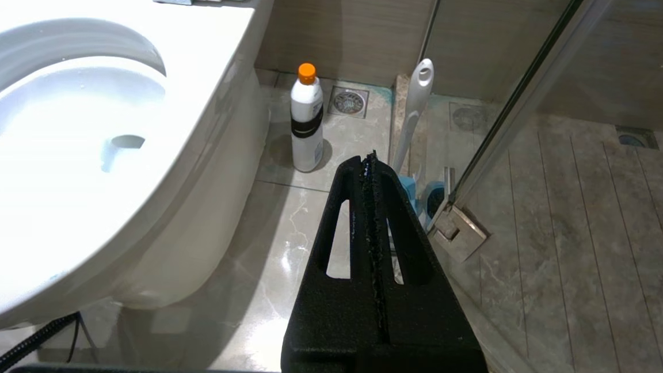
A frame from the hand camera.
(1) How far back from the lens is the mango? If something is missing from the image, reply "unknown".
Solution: unknown
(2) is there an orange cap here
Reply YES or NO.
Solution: YES
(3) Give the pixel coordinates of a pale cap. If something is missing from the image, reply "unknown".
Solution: unknown
